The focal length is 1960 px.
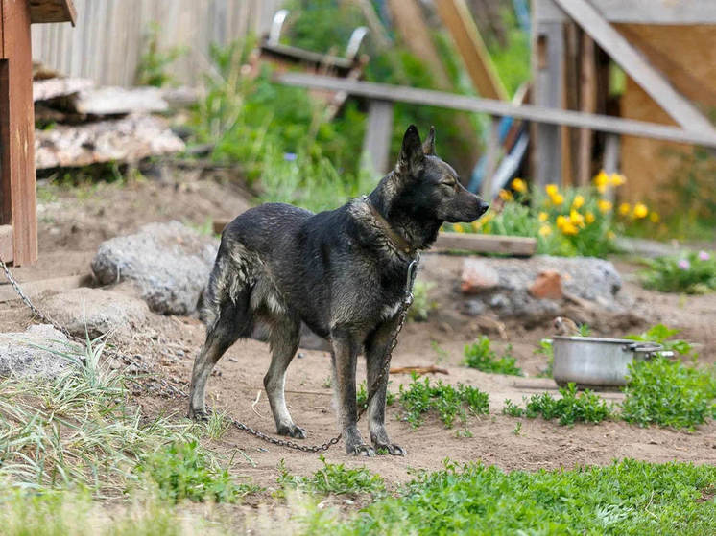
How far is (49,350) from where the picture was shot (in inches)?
398

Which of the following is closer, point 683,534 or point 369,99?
point 683,534

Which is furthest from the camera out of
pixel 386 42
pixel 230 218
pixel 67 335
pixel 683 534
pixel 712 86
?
pixel 386 42

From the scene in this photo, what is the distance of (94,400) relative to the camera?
9906 mm

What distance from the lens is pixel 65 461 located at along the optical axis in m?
8.64

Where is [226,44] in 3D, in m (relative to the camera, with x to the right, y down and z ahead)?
(-1.79, -3.03, 26.66)

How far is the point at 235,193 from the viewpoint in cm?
2189

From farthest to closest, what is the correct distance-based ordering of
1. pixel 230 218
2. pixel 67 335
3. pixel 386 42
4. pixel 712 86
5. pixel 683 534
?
pixel 386 42
pixel 712 86
pixel 230 218
pixel 67 335
pixel 683 534

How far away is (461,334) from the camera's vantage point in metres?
17.5

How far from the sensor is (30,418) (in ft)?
30.2

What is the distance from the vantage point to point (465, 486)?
27.5 feet

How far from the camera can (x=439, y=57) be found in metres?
30.0

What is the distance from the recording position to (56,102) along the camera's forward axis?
1919cm

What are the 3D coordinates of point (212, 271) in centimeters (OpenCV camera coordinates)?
(-87, 2, 1177)

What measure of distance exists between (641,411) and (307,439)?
6.90 feet

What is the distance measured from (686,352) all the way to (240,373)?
132 inches

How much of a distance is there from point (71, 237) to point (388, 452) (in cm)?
670

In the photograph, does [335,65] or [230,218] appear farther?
[335,65]

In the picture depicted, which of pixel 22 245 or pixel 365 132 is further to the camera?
pixel 365 132

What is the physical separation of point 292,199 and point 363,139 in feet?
21.6

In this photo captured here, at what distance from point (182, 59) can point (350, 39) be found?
5135mm

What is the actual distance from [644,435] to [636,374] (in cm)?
105

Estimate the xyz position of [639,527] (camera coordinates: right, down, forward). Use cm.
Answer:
(117, 108, 817)
